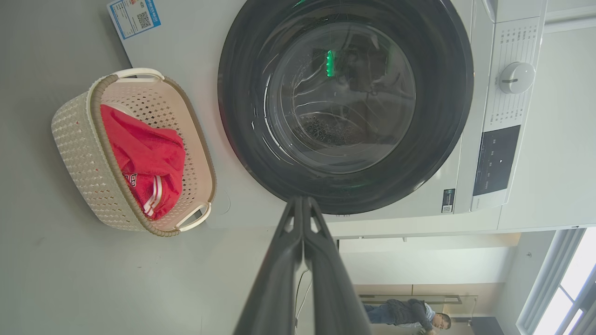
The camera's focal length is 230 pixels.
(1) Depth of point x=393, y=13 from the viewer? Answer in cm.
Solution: 37.5 cm
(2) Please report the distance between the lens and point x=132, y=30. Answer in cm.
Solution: 42.9 cm
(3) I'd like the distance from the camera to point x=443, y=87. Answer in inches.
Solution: 15.6 in
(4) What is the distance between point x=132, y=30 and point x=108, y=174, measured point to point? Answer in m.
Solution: 0.309 m
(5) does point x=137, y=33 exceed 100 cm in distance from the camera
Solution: no
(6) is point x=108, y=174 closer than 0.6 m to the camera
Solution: yes
